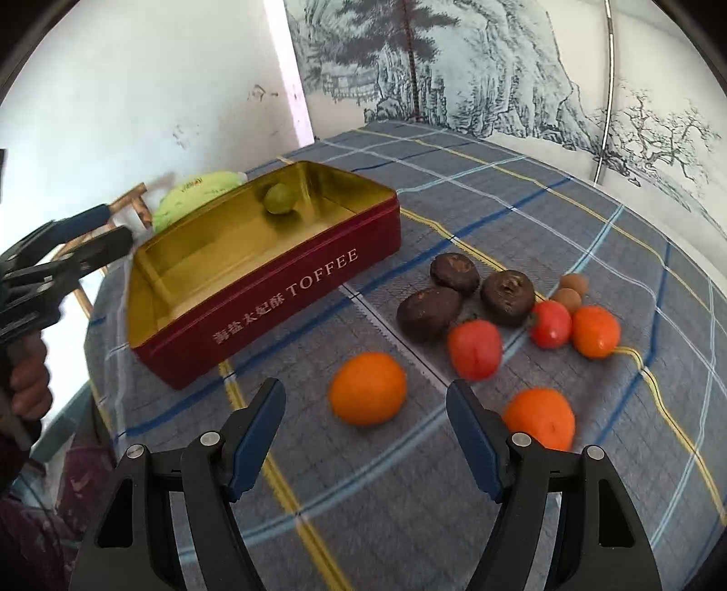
[INFO] width (the tangerine at pixel (367, 390)): 3.7 centimetres
[INFO] the small red tomato at pixel (551, 317) distance from viewpoint: 14.5 centimetres
[INFO] camera depth of the tangerine at pixel (367, 390): 12.8 centimetres
